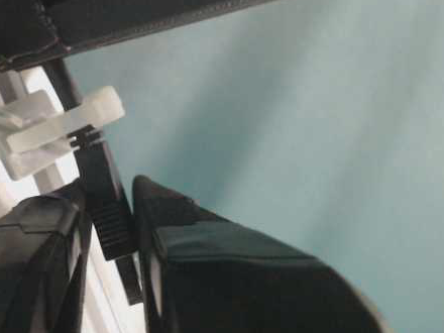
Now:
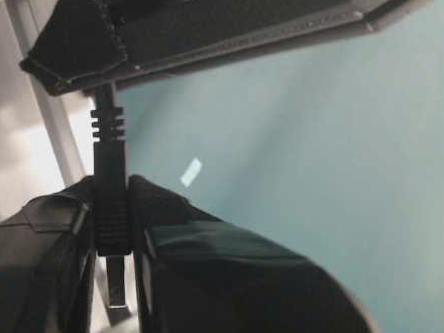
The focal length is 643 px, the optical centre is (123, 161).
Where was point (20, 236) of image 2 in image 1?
on the gripper
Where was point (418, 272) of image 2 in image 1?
out of view
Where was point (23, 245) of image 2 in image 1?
on the gripper
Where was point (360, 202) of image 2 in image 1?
[417, 299]
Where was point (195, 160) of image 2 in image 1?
hidden
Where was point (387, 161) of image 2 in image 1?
[443, 252]
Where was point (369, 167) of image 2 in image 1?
[424, 260]
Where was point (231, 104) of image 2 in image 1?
[273, 219]
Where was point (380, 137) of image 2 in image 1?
[433, 227]
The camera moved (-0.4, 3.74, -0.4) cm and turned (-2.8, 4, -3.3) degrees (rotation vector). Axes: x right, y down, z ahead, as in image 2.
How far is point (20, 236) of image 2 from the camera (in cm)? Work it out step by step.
In image 1: it moves with the camera, so can't triangulate
Depth: about 9.5 cm
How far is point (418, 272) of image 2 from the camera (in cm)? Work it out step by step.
In image 1: out of view, so can't triangulate
Depth: about 34.1 cm
